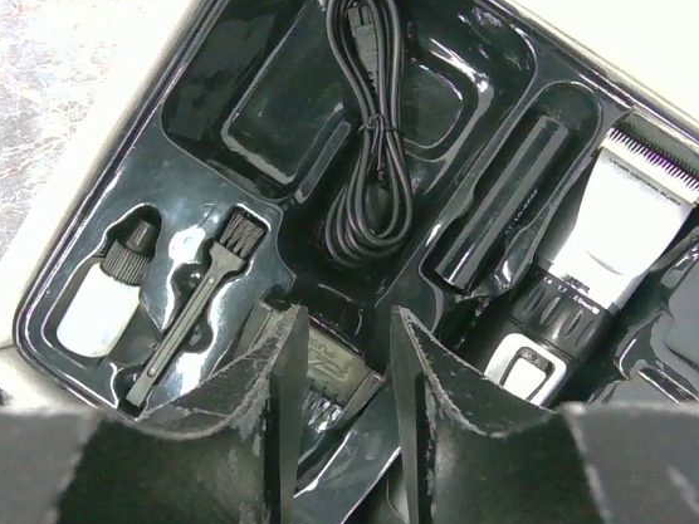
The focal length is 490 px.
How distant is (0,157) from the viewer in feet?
0.750

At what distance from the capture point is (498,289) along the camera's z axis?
16.7cm

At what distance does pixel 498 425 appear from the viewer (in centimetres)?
6.8

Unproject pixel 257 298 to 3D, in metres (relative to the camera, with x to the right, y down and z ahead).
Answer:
(-0.032, 0.013, 0.171)

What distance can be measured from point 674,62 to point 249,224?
5.66 inches

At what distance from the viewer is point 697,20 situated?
5.64 inches

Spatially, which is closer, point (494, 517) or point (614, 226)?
point (494, 517)

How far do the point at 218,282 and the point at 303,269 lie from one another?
0.098ft

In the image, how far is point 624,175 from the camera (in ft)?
0.553

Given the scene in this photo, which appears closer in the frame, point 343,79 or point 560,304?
point 560,304

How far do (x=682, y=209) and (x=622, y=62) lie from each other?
56 mm

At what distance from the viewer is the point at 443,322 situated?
170mm

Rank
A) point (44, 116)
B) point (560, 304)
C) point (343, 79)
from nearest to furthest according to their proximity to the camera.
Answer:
point (560, 304) → point (343, 79) → point (44, 116)

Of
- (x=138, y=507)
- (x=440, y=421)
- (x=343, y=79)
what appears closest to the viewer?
(x=138, y=507)

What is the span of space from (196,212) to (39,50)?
132mm

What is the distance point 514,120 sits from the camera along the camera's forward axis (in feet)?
0.522

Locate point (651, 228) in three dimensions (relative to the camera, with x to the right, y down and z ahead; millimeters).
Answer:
(104, -12, 166)

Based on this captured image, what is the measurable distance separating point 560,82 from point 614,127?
0.094 ft

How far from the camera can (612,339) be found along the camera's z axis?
0.552 ft

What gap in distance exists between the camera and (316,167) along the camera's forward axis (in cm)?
18.3

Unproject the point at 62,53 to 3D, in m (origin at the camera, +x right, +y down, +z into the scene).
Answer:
(-0.132, -0.096, 0.222)

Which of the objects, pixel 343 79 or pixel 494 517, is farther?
pixel 343 79

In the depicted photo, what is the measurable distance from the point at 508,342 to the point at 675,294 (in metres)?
0.059
